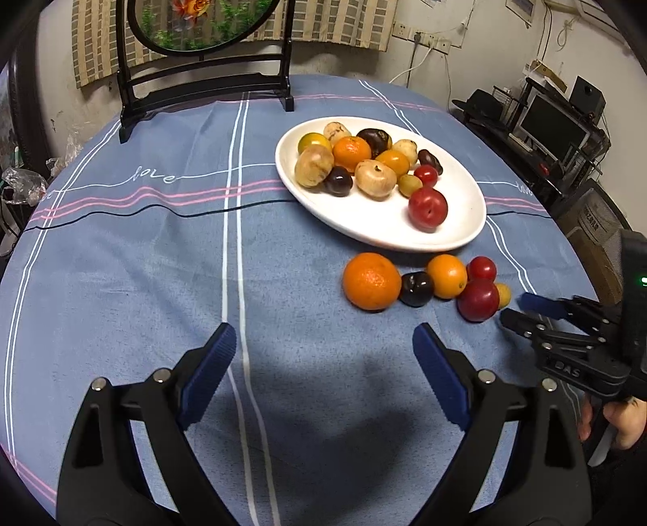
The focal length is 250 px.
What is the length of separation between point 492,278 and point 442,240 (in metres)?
0.07

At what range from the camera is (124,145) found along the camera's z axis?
0.999ft

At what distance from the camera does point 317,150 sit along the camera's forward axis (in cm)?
22.9

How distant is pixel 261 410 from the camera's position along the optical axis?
0.13 meters

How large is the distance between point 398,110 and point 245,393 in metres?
0.55

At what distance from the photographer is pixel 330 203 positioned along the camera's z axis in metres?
0.25

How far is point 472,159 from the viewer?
14.54 inches

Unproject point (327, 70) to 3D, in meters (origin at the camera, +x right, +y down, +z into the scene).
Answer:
(0.021, -0.858, 0.907)

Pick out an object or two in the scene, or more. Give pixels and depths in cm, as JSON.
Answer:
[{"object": "blue tablecloth", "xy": [162, 263], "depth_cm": 17.6}, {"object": "white plate", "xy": [457, 227], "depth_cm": 24.5}, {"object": "large orange", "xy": [371, 280], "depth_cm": 17.0}]

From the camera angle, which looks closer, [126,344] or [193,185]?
[126,344]

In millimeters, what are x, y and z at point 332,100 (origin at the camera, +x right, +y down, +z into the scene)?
(20, -325, 444)

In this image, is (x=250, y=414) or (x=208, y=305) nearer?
(x=250, y=414)

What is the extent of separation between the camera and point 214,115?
0.37 m

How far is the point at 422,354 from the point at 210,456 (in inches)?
5.56

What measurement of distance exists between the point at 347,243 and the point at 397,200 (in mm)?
91

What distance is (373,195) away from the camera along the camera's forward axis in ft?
0.83

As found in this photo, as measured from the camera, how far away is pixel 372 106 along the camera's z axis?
1.444 feet

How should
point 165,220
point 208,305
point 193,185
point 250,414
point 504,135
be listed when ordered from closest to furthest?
point 250,414 < point 208,305 < point 165,220 < point 193,185 < point 504,135
